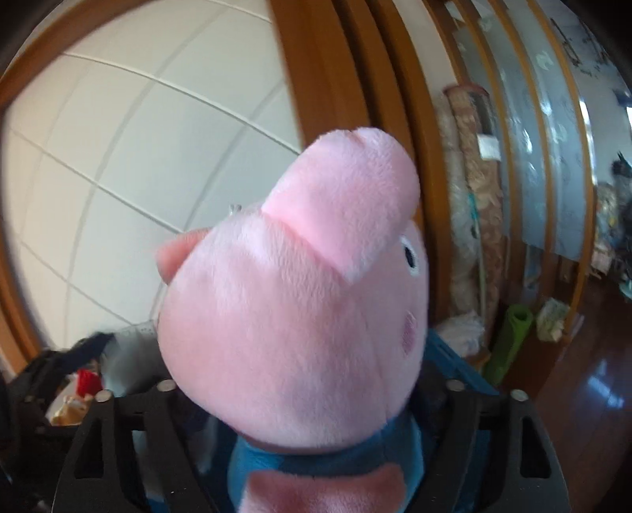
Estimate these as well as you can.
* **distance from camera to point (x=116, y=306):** 0.715 m.
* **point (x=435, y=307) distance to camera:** 0.898 m.
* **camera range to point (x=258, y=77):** 0.618 m.
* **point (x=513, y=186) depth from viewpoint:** 0.788 m.
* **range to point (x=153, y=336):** 0.780 m.
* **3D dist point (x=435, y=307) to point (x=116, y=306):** 1.276 m.
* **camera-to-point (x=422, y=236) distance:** 0.786 m.
